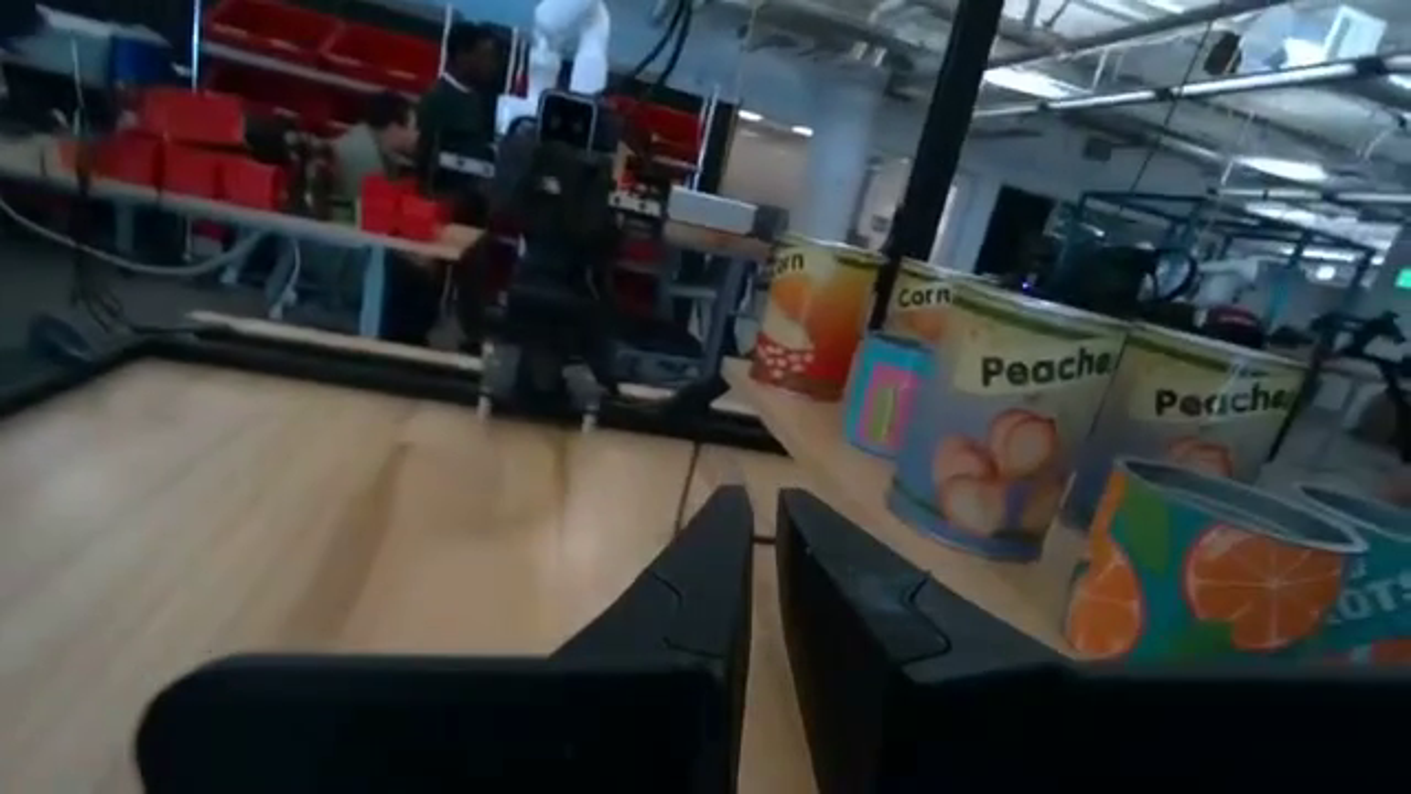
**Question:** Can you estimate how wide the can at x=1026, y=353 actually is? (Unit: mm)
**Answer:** 61 millimeters

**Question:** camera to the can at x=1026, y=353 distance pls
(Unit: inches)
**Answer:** 10.3 inches

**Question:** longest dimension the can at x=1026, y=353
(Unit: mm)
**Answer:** 100 millimeters

